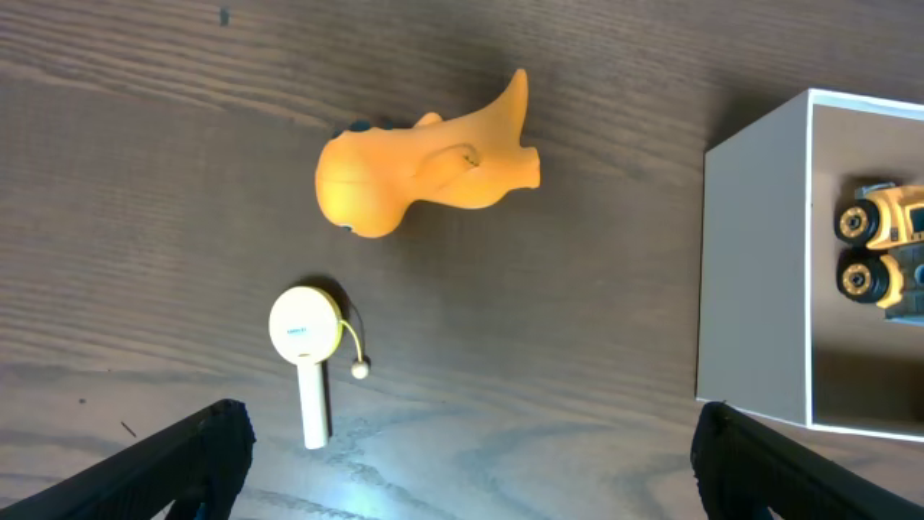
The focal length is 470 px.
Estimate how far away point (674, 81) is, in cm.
36.7
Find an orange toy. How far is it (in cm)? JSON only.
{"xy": [454, 163], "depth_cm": 26.3}
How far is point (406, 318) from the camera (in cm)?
32.3
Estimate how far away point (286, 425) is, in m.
0.306
